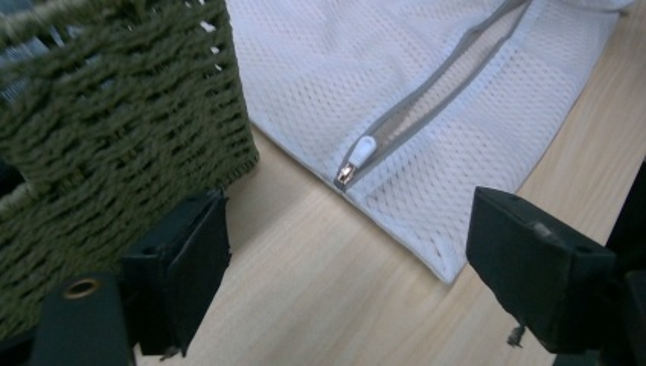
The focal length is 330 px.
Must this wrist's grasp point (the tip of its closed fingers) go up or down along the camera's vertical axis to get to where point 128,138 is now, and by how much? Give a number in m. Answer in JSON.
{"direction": "up", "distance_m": 0.024}

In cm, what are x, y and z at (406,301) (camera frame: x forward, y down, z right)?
(16.1, 5.8, 4.1)

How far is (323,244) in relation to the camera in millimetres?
175

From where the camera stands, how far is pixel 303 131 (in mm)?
218

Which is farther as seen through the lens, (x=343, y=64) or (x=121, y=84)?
(x=343, y=64)

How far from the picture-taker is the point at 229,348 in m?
0.144

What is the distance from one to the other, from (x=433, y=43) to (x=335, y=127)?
0.134 metres

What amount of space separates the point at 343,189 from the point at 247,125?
0.212ft

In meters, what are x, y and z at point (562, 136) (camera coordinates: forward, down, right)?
(0.234, -0.033, 0.172)

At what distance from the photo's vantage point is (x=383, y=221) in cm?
18.4

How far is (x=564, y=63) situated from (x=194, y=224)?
12.76 inches

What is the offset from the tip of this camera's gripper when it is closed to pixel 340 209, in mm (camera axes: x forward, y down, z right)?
(75, 9, 0)

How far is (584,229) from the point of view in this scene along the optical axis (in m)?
0.193

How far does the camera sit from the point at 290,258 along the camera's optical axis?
0.556 ft

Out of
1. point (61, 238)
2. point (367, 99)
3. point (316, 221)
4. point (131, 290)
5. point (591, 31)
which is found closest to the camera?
point (131, 290)

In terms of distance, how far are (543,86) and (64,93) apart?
30.2 centimetres

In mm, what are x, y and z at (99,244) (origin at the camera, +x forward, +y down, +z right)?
(142, 27, -96)

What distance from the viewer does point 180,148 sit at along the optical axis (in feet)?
0.485

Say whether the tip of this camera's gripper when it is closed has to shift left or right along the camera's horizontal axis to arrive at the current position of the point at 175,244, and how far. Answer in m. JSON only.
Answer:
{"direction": "left", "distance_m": 0.041}

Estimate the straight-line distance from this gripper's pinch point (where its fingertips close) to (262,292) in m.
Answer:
0.076

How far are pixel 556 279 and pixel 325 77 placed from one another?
21.4 centimetres

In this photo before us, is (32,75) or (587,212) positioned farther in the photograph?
(587,212)

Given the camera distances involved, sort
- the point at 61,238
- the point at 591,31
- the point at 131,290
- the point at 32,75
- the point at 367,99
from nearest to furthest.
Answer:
the point at 131,290 → the point at 32,75 → the point at 61,238 → the point at 367,99 → the point at 591,31

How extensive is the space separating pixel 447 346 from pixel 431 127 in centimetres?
13.7

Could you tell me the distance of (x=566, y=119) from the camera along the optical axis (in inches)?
9.61

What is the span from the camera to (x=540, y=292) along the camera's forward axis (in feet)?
0.228
